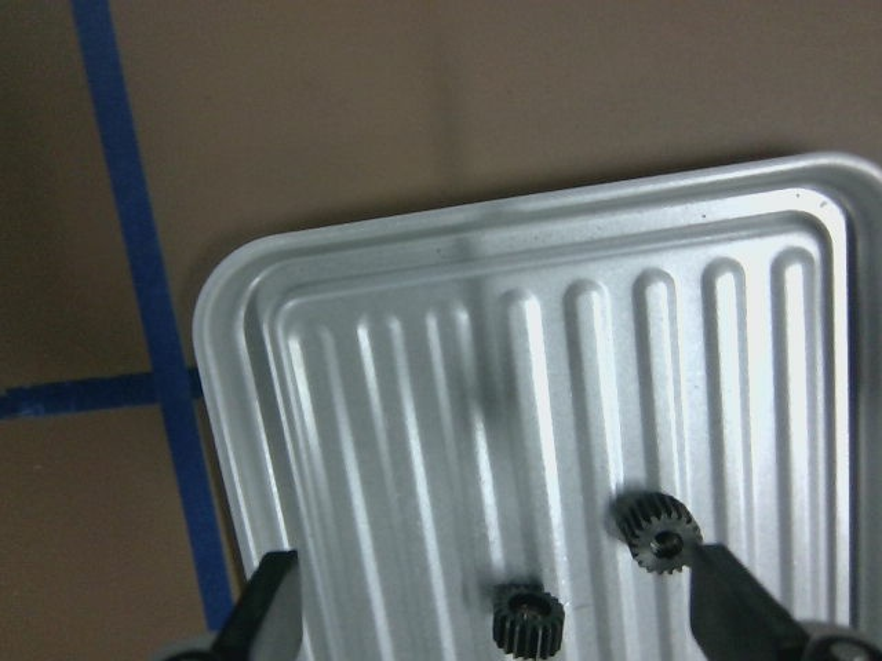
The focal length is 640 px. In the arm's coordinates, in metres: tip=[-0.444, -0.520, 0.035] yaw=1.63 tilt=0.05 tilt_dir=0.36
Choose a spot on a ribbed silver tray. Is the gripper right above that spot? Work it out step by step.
Ribbed silver tray: pixel (438, 386)
Where the gripper would land: (480, 497)
Gap right in the picture ≈ -0.012 m
Gap up in the picture ≈ 0.037 m
Picture right, in the arm's axes = (cos(yaw), sin(yaw)) = (cos(1.63), sin(1.63)) = (-0.059, 0.998)
Picture up, in the arm's axes = (-sin(yaw), cos(yaw)) = (-0.998, -0.059)
Move = gap right · picture right + gap up · picture up = -0.012 · (-0.059, 0.998) + 0.037 · (-0.998, -0.059) = (-0.036, -0.014) m
Goal = tip + move = (-0.444, -0.520) + (-0.036, -0.014) = (-0.480, -0.534) m
Distance to move = √((-0.036)² + (-0.014)²) = 0.039 m
Lined up (within 0.02 m)? 0.039 ≥ 0.02, so no
